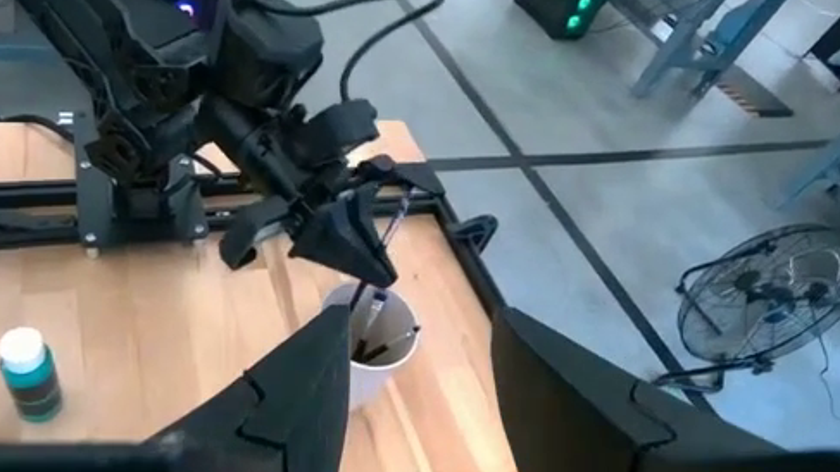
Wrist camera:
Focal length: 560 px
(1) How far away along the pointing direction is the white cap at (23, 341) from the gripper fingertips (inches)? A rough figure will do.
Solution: around 10 in
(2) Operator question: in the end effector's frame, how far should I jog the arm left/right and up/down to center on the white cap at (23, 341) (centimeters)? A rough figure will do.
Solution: 26 cm left and 16 cm down
